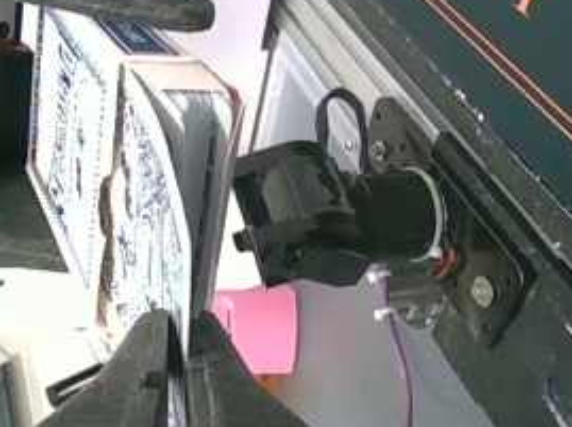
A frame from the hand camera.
Judging by eye, the spot at (81, 255) is 7.9 inches from the camera.
The camera sees the spot at (492, 185) at a depth of 21.3 inches.
The spot at (37, 217) sits 9.2 inches from the camera.
The estimated depth of the spot at (239, 107) from the camera is 6.3 inches.
In this photo, of the spot at (547, 77) and the spot at (381, 90), the one closer to the camera is the spot at (547, 77).
